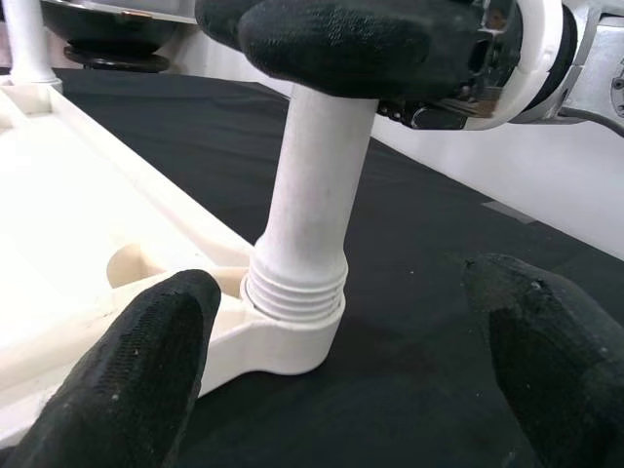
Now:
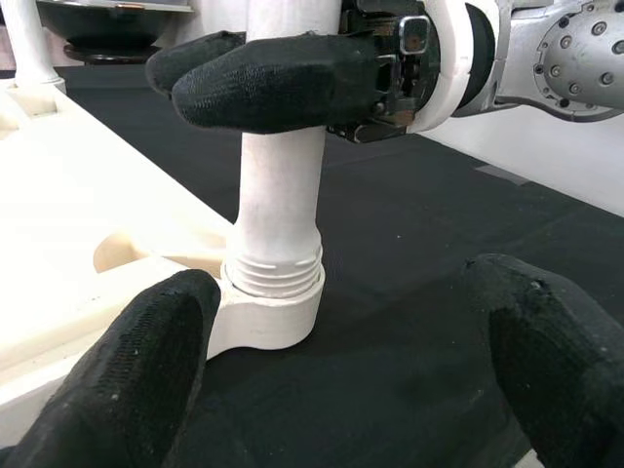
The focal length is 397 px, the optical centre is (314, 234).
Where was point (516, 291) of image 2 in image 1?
on the gripper
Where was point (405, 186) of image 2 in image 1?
[411, 213]
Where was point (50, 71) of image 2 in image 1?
[47, 71]
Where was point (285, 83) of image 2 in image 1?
moved
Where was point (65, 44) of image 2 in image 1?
[66, 45]
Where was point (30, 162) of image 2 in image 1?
[25, 163]
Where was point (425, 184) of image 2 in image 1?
[431, 212]
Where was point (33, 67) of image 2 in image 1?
[30, 66]
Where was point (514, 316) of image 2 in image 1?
on the gripper
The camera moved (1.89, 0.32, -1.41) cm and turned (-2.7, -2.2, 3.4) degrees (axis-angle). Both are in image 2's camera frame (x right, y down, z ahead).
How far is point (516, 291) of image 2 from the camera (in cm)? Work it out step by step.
Match in image 1: it moves with the camera, so can't triangulate
Depth by eye ≈ 7.8 cm
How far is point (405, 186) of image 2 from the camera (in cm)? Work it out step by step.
Match in image 1: (411, 213)
Lens distortion: small
Without the rotation = (411, 213) rotated by (2.7, 2.2, -3.4) degrees = (426, 188)
Disparity in x = 426 - 405 = 21 px
Pixels from centre = 426 - 314 = 112 px
Depth = (focal length · move right - pixels from centre · move ahead) / disparity = (397 · 1.89 - 112 · (-1.41)) / 21 = (750.33 - (-157.92)) / 21 = 908.25 / 21 = 43.2 cm
